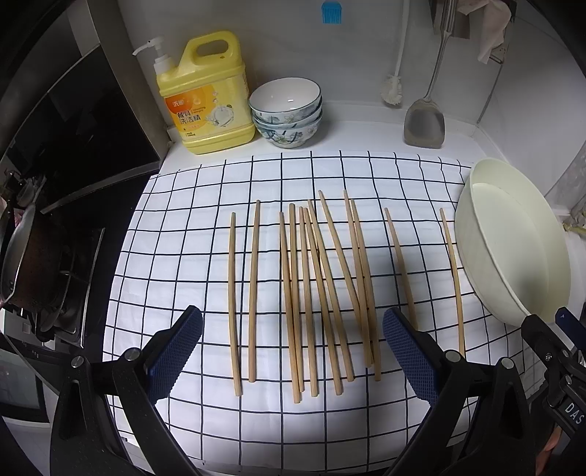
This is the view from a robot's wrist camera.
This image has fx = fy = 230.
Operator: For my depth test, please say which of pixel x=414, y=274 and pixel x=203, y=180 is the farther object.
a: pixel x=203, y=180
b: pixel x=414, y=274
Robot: a
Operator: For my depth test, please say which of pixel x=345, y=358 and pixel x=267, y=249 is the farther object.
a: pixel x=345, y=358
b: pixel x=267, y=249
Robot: b
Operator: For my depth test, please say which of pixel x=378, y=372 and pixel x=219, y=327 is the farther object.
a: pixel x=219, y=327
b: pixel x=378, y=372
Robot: a
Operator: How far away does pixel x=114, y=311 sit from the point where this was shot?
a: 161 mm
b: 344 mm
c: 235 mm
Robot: c
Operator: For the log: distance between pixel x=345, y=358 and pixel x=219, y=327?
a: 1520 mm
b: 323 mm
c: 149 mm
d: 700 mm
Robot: c
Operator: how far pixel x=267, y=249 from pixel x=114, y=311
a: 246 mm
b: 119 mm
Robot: a
